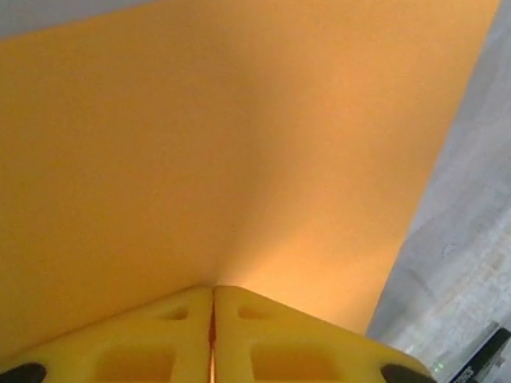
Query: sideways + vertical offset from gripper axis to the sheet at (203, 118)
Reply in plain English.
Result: Roughly 1 mm to the left and 43 mm up.
